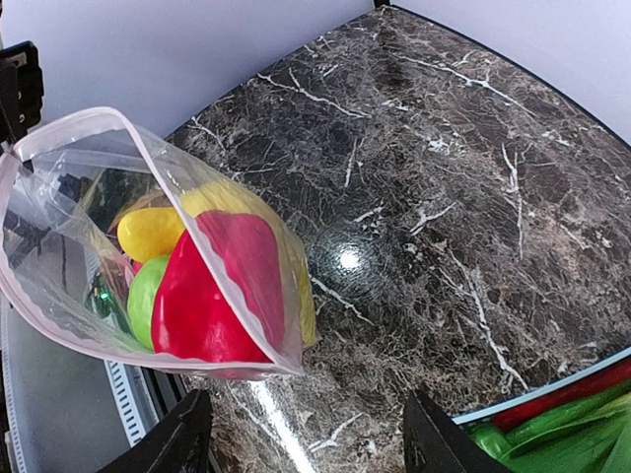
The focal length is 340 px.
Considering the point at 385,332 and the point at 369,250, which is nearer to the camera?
the point at 385,332

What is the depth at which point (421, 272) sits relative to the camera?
363mm

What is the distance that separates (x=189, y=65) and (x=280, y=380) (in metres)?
0.594

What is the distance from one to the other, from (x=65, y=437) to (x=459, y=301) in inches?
24.77

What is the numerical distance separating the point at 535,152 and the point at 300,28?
1.760ft

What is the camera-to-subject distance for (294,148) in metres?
0.505

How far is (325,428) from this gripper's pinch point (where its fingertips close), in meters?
0.271

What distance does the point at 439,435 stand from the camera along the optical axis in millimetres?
66

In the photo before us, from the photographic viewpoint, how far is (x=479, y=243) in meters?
0.355

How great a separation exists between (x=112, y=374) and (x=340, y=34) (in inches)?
29.69

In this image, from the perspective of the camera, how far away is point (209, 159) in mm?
555

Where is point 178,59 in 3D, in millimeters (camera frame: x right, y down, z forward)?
(-250, -349, 570)

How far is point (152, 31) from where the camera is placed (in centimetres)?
50.1

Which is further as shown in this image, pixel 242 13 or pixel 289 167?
pixel 242 13

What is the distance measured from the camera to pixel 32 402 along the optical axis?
44.7cm

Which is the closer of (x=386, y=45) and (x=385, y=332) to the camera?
(x=385, y=332)

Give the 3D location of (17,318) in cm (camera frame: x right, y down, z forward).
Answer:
(-66.1, 18.6, 56.0)

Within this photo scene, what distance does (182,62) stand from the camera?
0.578 metres

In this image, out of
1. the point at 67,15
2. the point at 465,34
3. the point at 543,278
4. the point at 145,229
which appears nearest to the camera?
the point at 145,229

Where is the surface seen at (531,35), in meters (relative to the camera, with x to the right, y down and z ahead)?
(0.373, -0.333, 0.403)

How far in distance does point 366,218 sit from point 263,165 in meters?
0.190

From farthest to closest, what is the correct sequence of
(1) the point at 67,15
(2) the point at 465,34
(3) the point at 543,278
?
(2) the point at 465,34
(1) the point at 67,15
(3) the point at 543,278

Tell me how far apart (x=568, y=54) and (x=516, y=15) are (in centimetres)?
11.1

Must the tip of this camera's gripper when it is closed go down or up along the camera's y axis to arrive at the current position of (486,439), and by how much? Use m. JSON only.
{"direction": "down", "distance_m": 0.112}

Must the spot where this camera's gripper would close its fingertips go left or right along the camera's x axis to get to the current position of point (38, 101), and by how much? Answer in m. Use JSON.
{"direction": "left", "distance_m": 0.213}

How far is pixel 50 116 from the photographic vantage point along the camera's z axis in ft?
1.642

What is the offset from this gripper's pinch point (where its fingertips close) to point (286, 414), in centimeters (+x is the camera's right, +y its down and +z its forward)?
(-2.2, 14.3, 24.3)
